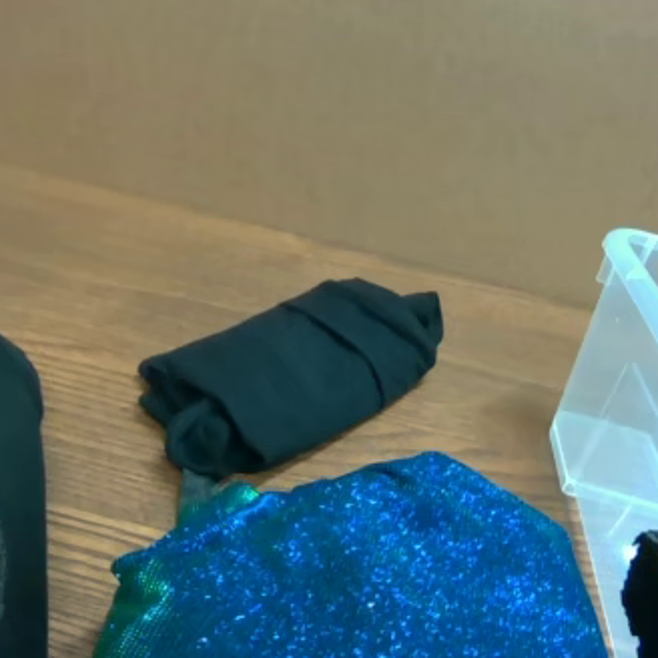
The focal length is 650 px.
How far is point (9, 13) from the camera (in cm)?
55.9
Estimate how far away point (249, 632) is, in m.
0.181
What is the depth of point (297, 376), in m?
0.358
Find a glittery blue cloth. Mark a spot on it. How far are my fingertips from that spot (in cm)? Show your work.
Where the fingertips would meet: pixel (307, 555), depth ≈ 9.5 cm
Glittery blue cloth: pixel (388, 574), depth ≈ 21.7 cm
Ahead = object depth - fingertip depth = 21.7 - 9.5 = 12.2 cm
Right of the fingertips ≈ 2.6 cm
Down from the fingertips ≈ 5.0 cm
Straight-line distance = √(ahead² + right² + down²) = √(12.2² + 2.6² + 5.0²) = 13.4 cm
